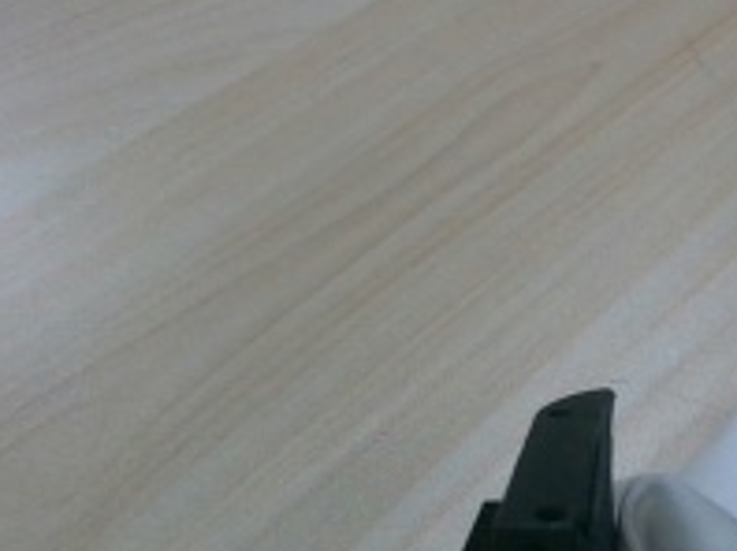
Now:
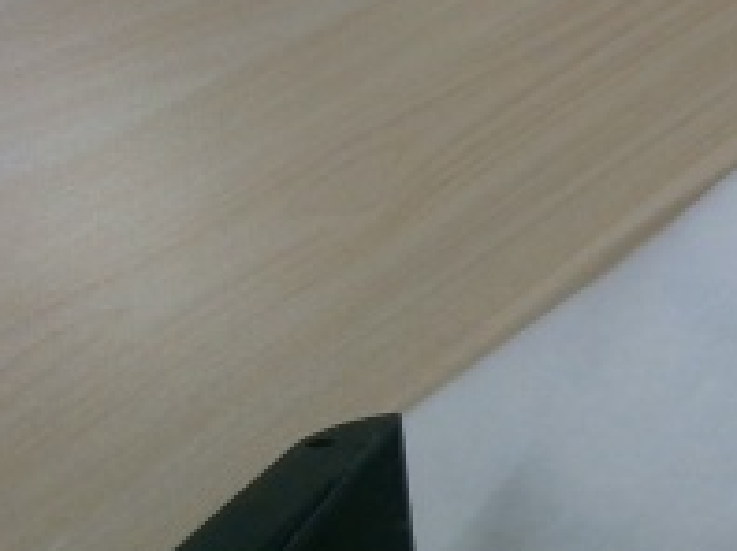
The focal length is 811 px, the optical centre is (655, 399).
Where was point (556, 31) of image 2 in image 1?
[329, 213]
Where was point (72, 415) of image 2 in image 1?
out of view
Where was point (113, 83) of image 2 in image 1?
out of view
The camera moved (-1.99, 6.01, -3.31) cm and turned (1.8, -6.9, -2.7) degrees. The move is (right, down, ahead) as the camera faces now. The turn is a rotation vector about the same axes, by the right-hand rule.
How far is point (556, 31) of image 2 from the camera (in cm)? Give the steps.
Same point in image 1: (329, 213)
Lens distortion: small
Without the rotation = (329, 213) rotated by (-1.8, 6.9, 2.7) degrees = (447, 234)
Shift in y = 234 - 31 = 203 px
Pixels from centre = 234 - 399 = -165 px
Depth = (focal length * move down - pixels from centre * move ahead) / shift = (811 * 6.01 - (-165) * (-3.31)) / 203 = (4874.11 - 546.15) / 203 = 4327.96 / 203 = 21.3 cm
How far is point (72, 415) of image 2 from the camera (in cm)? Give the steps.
Same point in image 1: out of view, so can't triangulate
Estimated depth: about 15.6 cm
